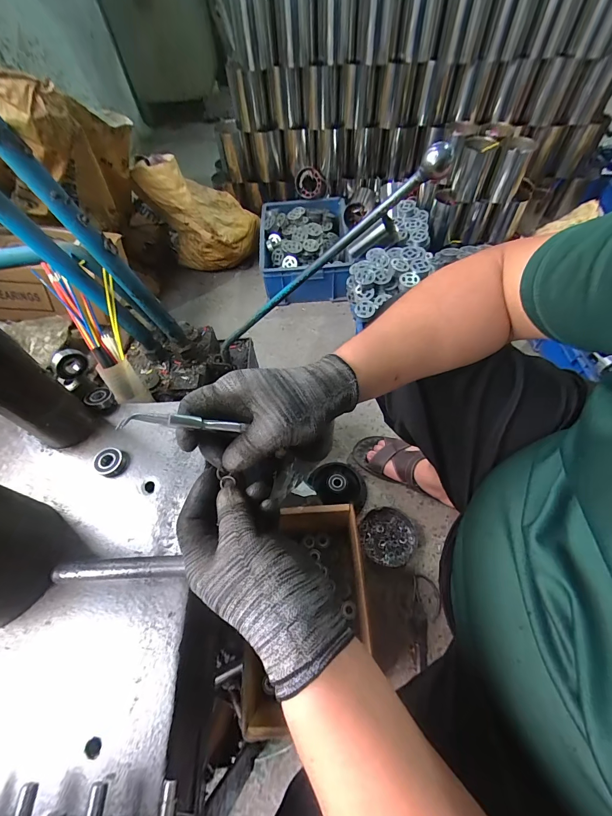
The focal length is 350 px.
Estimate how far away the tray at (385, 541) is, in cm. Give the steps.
Edges: (388, 507), (388, 568)
Real size ≈ 13.7 cm
Apparent size = 568 − 507 = 61 px
Depth = focal length × real size ÷ apparent size = 350 × 13.7 ÷ 61 = 78.6 cm
